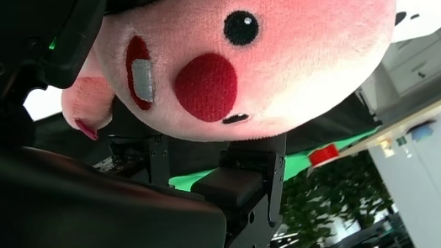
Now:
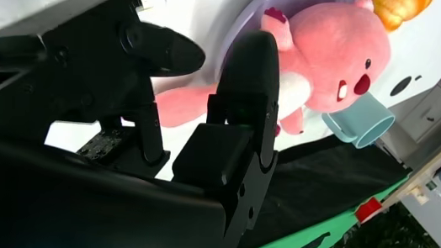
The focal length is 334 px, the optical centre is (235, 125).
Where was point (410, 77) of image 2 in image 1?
[404, 13]
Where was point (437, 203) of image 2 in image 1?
[401, 159]
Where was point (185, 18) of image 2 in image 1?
out of view
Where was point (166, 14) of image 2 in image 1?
out of view
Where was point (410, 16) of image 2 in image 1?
out of view
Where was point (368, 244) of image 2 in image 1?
[328, 181]
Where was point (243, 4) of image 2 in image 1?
out of view
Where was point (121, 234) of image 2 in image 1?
on the gripper
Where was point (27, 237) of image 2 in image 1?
on the gripper
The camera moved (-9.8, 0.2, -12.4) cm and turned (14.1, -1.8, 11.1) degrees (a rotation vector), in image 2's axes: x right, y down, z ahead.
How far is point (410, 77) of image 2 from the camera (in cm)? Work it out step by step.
In image 1: (404, 13)
Lens distortion: small
Corrected for the turn = (404, 13) rotated by (-14.1, 1.8, -11.1) degrees = (391, 68)
Parallax in x = 391 - 410 = -19 px
Pixels from centre = 391 - 235 = 156 px
Depth = (focal length * move right - pixels from centre * move ahead) / parallax = (334 * (-9.8) - 156 * (-12.4)) / (-19) = (-3273.2 - (-1934.4)) / (-19) = -1338.8 / (-19) = 70.5 cm
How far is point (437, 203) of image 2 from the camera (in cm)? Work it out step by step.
In image 1: (401, 159)
Lens distortion: small
Corrected for the turn = (401, 159) rotated by (-14.1, 1.8, -11.1) degrees = (434, 210)
Parallax in y = 210 - 203 = 7 px, too small to triangulate
Depth by eye ≈ 222.6 cm
